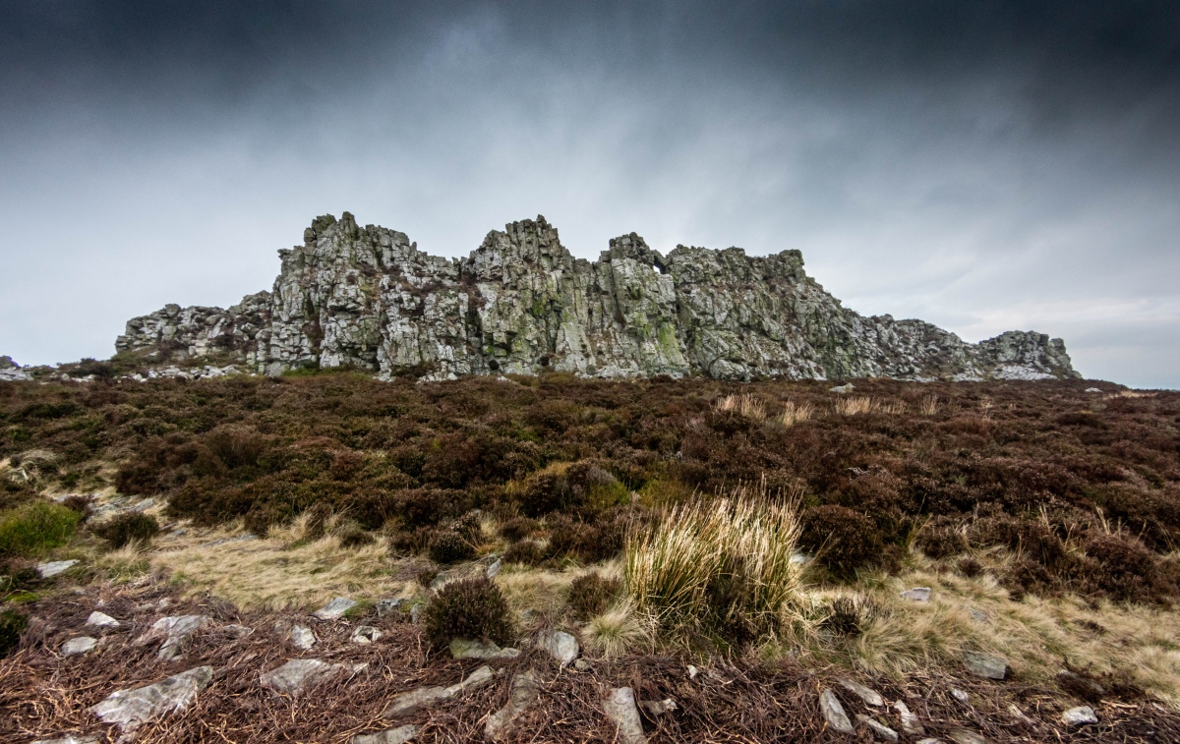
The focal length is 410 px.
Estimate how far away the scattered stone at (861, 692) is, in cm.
293.6
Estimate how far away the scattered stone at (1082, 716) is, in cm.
273.8
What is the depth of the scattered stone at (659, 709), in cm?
276.0
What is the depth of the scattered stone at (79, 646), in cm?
337.9
